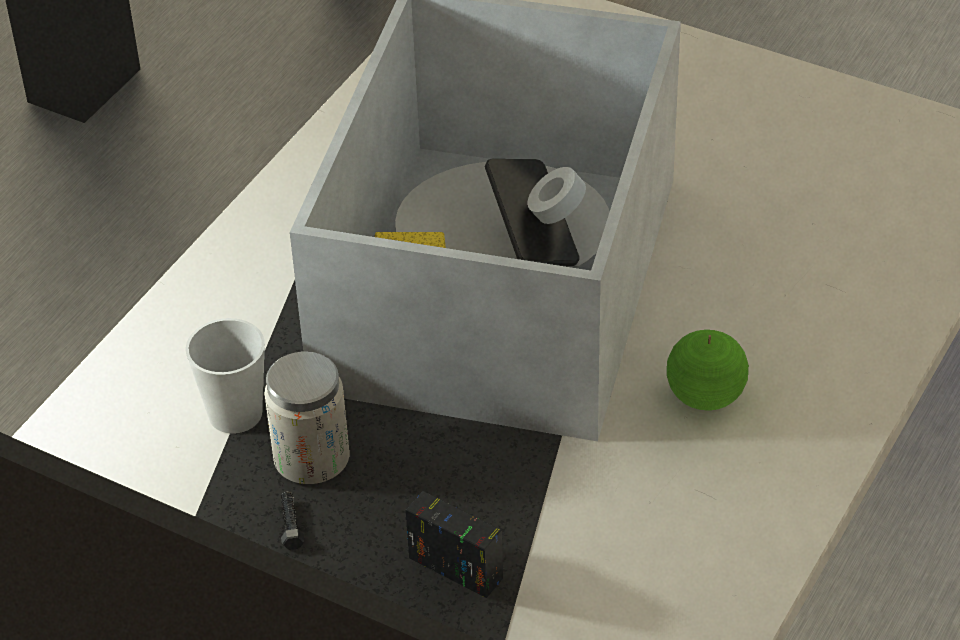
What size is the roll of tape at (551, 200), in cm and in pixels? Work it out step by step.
True size: about 5.9 cm
Endpoints: (536, 216), (577, 175)
Apparent size = sqrt((577 - 536)^2 + (216 - 175)^2) = 58 px
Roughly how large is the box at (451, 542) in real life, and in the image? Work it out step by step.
True size: about 9.9 cm
Endpoints: (406, 520), (502, 568)
Apparent size = sqrt((502 - 406)^2 + (568 - 520)^2) = 107 px
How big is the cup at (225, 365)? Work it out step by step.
True size: about 11.4 cm
Endpoints: (225, 318), (225, 432)
Apparent size = 432 - 318 = 114 px
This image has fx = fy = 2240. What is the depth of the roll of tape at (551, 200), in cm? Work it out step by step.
Distance from the camera = focal length * true size / apparent size = 2240 * 5.9 / 58 = 227.9 cm
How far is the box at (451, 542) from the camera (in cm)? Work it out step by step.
Distance from the camera = focal length * true size / apparent size = 2240 * 9.9 / 107 = 207.3 cm
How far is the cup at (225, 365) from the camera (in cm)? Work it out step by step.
Distance from the camera = focal length * true size / apparent size = 2240 * 11.4 / 114 = 224.0 cm
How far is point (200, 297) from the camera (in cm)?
237.1
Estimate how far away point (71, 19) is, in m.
3.733
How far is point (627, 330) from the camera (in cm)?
229.9
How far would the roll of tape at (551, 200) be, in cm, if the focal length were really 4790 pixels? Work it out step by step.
Distance from the camera = focal length * true size / apparent size = 4790 * 5.9 / 58 = 487.3 cm
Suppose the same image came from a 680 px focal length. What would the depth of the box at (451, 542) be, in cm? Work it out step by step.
Distance from the camera = focal length * true size / apparent size = 680 * 9.9 / 107 = 62.9 cm
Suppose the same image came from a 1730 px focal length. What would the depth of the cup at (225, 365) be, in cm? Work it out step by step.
Distance from the camera = focal length * true size / apparent size = 1730 * 11.4 / 114 = 173.0 cm
